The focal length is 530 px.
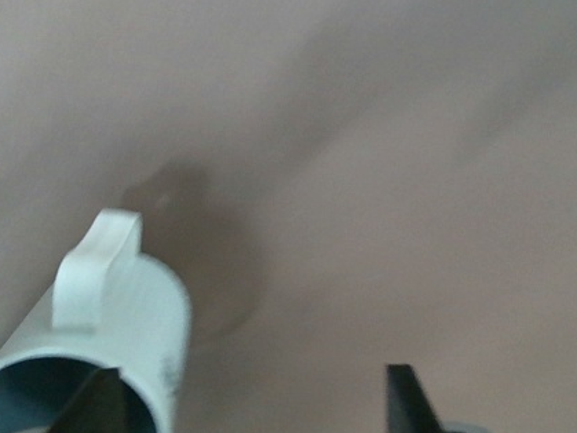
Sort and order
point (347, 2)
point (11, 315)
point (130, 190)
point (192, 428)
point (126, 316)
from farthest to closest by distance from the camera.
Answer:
point (192, 428)
point (11, 315)
point (130, 190)
point (347, 2)
point (126, 316)

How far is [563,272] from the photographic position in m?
0.306

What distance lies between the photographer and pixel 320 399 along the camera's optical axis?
1.048 ft

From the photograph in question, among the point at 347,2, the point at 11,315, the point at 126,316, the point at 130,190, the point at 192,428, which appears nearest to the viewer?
the point at 126,316

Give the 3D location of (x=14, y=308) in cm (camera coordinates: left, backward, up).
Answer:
(15.1, -29.7, -5.0)

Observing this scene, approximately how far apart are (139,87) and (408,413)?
0.199 meters

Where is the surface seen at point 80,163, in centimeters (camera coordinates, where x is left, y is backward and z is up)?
(10.5, -26.9, 2.7)

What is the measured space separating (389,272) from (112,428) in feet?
0.618

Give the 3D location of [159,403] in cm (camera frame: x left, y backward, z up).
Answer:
(4.4, -18.4, -6.3)

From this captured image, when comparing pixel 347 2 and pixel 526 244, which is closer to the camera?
pixel 347 2

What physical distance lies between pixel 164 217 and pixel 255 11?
0.371ft

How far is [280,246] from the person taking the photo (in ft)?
0.950

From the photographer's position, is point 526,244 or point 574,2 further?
point 526,244

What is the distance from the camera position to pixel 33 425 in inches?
8.91

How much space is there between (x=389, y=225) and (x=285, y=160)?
6.8cm

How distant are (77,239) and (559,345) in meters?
0.285

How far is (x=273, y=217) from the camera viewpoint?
0.284m

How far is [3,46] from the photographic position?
248 millimetres

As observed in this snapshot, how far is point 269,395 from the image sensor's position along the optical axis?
319 mm

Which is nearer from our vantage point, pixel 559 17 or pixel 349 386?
pixel 559 17

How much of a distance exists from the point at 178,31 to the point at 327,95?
7.9 centimetres

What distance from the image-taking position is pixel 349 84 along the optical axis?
264 mm

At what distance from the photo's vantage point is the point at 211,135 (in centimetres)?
26.9
